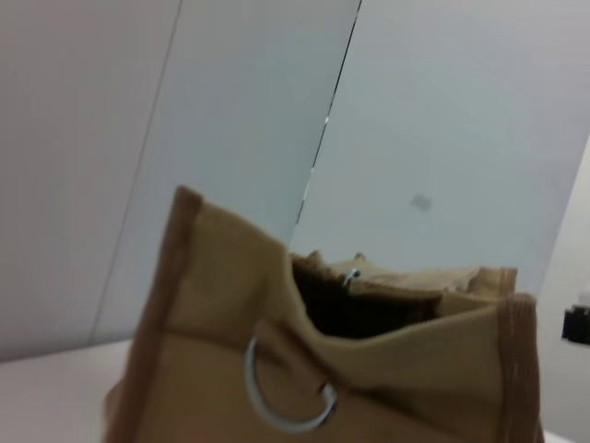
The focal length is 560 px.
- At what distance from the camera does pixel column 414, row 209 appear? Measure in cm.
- 92.7 centimetres.
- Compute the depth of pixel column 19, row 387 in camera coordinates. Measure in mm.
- 485 millimetres.
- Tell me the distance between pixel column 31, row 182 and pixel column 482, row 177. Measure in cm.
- 66.1 centimetres.
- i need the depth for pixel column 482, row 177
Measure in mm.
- 888 millimetres.
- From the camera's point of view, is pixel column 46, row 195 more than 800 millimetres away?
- No.
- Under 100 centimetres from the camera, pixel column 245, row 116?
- Yes.
